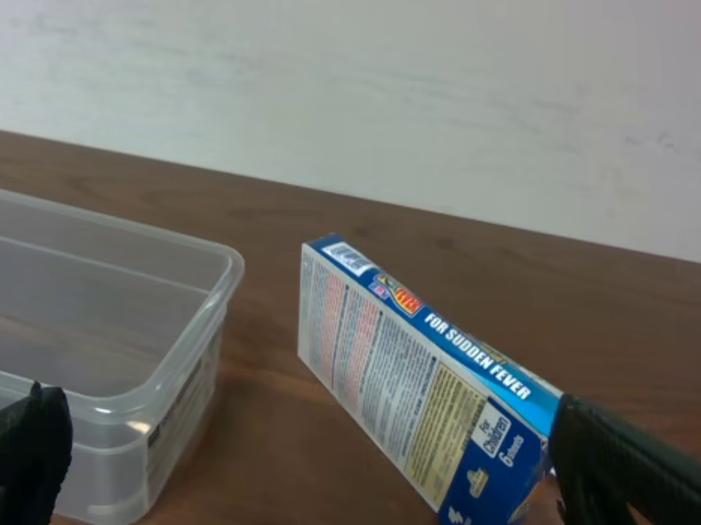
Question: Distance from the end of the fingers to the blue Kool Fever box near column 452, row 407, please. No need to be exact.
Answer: Estimated at 16 cm.

